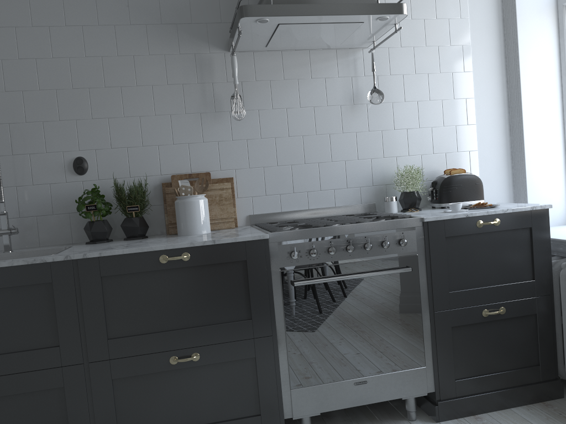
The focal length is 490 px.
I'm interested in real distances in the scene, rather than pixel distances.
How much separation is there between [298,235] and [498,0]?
2.13m

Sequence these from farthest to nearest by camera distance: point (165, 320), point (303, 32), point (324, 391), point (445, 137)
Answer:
point (445, 137)
point (303, 32)
point (324, 391)
point (165, 320)

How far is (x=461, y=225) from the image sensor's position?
8.05 ft

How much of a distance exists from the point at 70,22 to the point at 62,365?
177 cm

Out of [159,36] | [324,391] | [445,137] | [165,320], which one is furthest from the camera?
[445,137]

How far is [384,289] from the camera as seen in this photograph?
2389 mm

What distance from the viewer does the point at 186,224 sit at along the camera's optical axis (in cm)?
253

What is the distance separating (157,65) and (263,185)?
893 millimetres

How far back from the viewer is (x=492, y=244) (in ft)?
8.22

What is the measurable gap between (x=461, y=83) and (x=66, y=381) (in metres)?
2.76

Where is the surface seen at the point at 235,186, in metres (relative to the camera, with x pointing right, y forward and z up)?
(-0.27, 2.84, 0.15)

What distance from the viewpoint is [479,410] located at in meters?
2.50

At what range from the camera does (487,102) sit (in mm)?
3143

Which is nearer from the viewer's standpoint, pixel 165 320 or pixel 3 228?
pixel 165 320

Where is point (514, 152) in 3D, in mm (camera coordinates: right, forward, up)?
(1499, 3176, 389)

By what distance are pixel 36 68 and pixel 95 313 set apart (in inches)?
54.8

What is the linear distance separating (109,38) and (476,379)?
2644mm

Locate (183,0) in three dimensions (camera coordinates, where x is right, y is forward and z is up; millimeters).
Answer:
(-558, 2742, 1186)

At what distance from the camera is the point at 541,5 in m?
3.10

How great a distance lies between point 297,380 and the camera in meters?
2.32

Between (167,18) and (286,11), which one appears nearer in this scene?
(286,11)

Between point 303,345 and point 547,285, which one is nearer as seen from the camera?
point 303,345

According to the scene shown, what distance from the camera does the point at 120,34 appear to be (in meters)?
2.68
